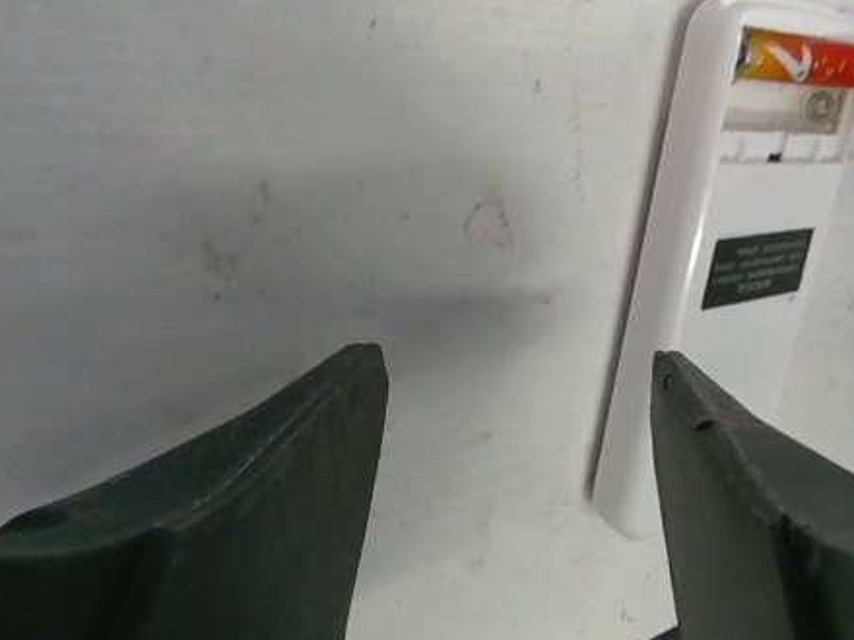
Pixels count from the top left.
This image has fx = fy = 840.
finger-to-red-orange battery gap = 0.092m
